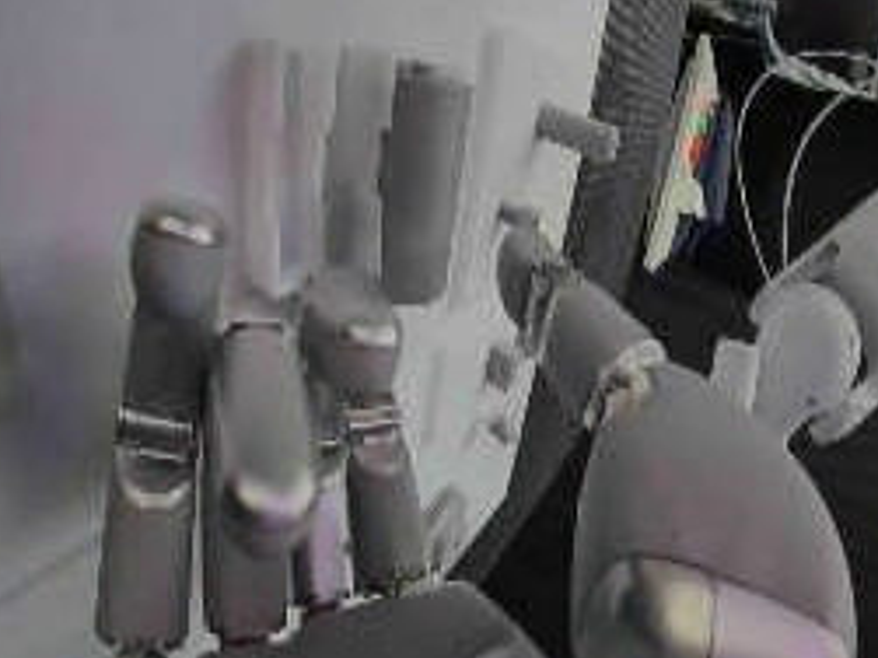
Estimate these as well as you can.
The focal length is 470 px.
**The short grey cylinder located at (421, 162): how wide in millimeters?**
I'd say 24 mm.

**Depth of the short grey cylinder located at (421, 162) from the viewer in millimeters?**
The short grey cylinder located at (421, 162) sits about 136 mm away.

